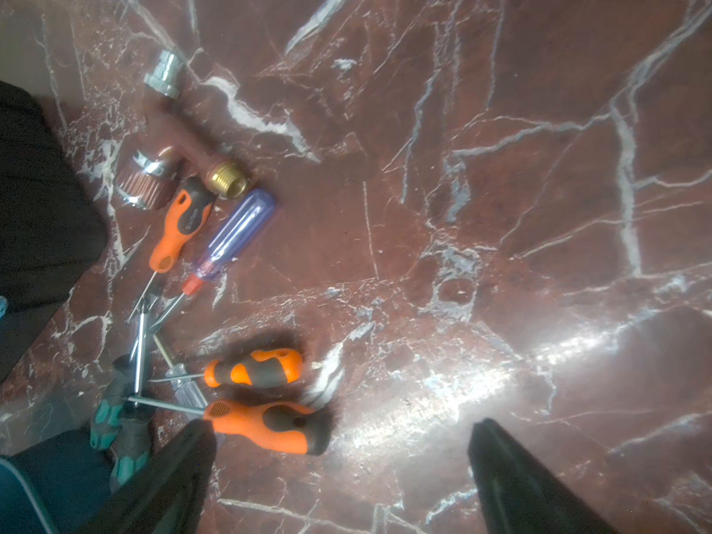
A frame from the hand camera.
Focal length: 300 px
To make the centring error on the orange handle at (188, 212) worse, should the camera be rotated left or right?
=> right
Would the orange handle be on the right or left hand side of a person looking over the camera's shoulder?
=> left
